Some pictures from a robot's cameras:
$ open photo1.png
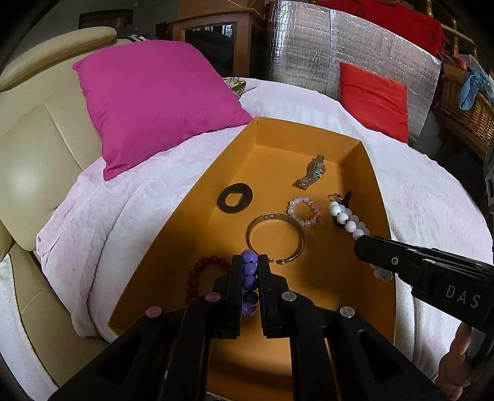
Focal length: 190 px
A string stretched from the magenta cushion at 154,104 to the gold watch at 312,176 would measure 31.7 centimeters.
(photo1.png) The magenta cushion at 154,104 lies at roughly 29.1 centimeters from the camera.
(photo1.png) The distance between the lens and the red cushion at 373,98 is 62.4 centimeters.
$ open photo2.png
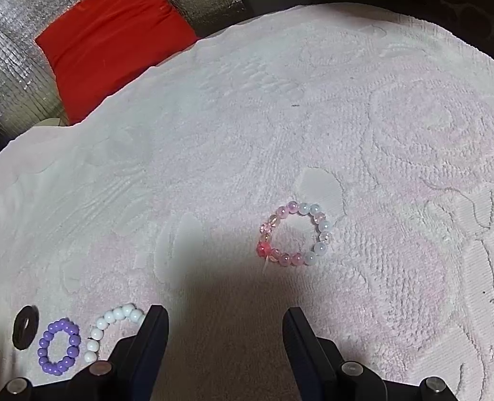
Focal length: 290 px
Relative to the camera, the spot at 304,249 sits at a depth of 16.9 centimeters.
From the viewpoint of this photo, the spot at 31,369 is 18.5 centimeters away.
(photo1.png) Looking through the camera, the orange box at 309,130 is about 29.2 centimeters away.
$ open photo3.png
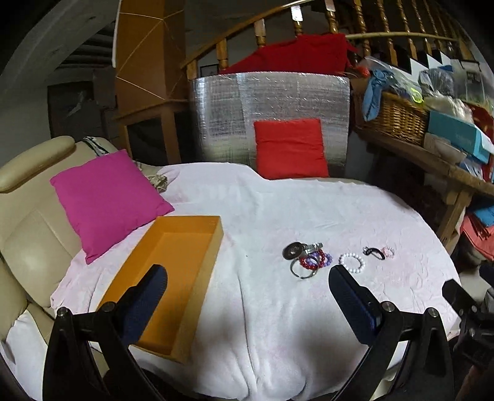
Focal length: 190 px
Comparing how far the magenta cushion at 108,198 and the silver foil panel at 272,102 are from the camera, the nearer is the magenta cushion.
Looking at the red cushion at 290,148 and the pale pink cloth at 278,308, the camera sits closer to the pale pink cloth.
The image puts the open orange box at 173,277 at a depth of 38.9 centimeters.
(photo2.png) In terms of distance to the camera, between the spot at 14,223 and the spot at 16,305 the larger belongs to the spot at 14,223.
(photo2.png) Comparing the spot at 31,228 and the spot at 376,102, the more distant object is the spot at 31,228.
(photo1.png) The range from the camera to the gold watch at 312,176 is 27.3 centimeters.
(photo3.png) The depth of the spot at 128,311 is 6.3 centimeters.
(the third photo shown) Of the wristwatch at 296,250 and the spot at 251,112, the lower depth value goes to the wristwatch at 296,250.
